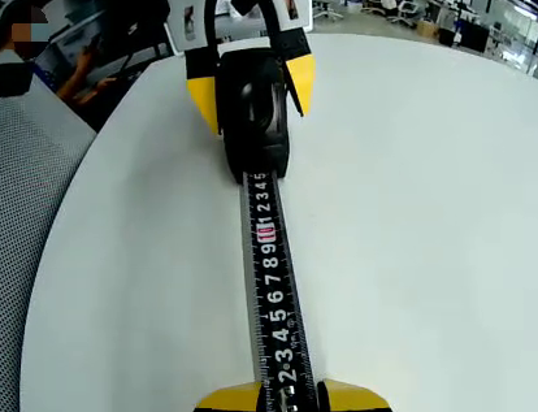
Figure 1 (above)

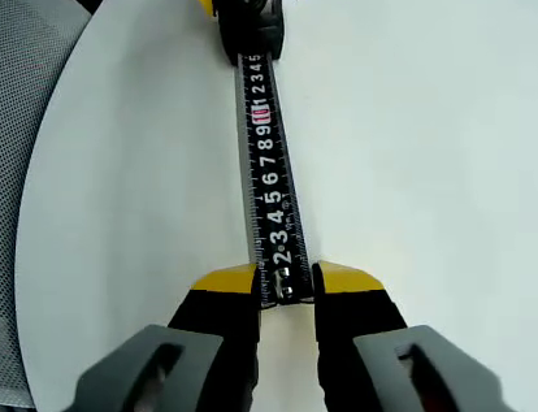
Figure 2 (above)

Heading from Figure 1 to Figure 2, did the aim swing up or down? down
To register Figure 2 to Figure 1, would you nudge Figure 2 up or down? down
